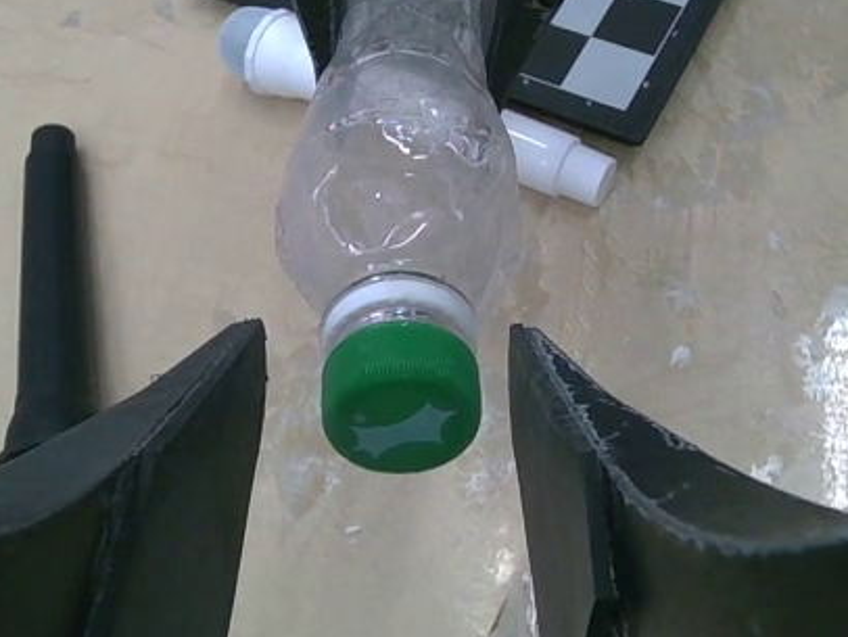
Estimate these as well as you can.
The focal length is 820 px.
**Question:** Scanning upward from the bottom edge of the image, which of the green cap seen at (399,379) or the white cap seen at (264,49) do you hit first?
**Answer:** the green cap

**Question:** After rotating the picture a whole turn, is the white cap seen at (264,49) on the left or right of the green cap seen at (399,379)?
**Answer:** left

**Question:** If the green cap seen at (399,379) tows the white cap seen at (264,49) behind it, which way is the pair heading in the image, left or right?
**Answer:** right

